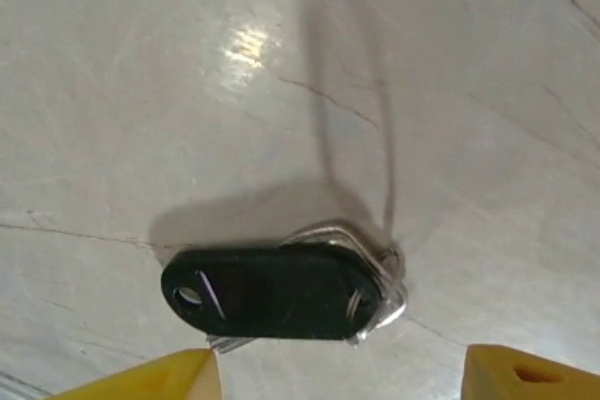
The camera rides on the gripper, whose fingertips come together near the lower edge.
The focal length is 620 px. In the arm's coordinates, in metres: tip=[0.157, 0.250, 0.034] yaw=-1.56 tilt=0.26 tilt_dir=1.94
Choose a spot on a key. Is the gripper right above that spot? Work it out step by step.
Key: pixel (324, 285)
Going straight down, the gripper lands at: (367, 277)
Error right in the picture: about -0.009 m
Error up in the picture: about -0.004 m
Picture right, in the arm's axes = (cos(yaw), sin(yaw)) = (cos(-1.56), sin(-1.56)) = (0.011, -1.000)
Picture up, in the arm's axes = (-sin(yaw), cos(yaw)) = (1.000, 0.011)
Move = error right * picture right + error up * picture up = -0.009 * (0.011, -1.000) + (-0.004) * (1.000, 0.011) = (-0.004, 0.009) m
New position = tip + move = (0.157, 0.250) + (-0.004, 0.009) = (0.153, 0.259) m
Distance to move = sqrt((-0.004)^2 + 0.009^2) = 0.010 m
Lined up (within 0.02 m)? 0.010 < 0.02, so yes
